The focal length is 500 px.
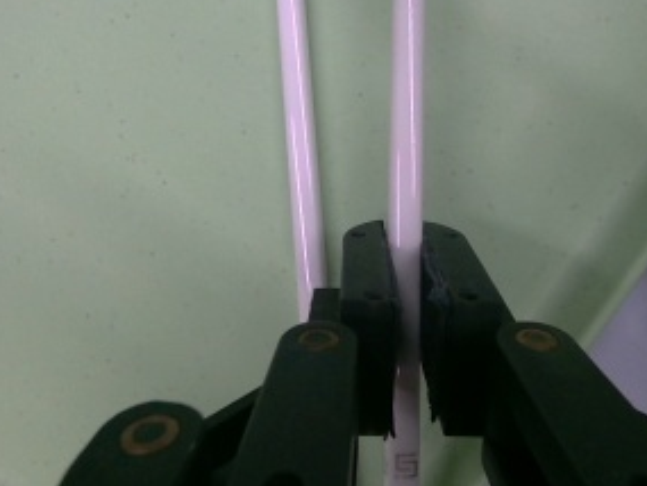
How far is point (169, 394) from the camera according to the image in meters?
0.124

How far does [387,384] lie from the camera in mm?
75

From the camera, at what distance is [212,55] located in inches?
4.43

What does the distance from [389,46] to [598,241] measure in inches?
2.45

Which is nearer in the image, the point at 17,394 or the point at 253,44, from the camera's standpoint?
the point at 253,44

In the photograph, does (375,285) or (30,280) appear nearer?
(375,285)

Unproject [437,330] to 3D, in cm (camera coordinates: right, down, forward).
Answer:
(1.7, 1.3, 7.4)

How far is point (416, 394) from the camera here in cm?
8.9

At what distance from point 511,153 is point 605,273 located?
0.032 metres

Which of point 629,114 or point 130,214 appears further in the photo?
point 130,214

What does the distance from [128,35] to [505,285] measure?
103 millimetres

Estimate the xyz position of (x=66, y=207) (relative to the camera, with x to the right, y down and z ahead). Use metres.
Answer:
(-0.061, -0.009, 0.122)

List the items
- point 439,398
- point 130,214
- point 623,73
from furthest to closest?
point 130,214 > point 623,73 > point 439,398

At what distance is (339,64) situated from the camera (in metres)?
0.108

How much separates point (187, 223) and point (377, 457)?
2.63 inches

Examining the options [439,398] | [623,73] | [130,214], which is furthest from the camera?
[130,214]

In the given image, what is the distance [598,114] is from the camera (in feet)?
0.330

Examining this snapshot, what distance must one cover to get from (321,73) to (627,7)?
6.6 centimetres

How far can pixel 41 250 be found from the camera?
0.409 feet

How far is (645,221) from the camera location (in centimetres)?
9.6

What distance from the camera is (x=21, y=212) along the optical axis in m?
0.124

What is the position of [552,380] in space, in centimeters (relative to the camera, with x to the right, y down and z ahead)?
(2.8, 1.7, 5.9)
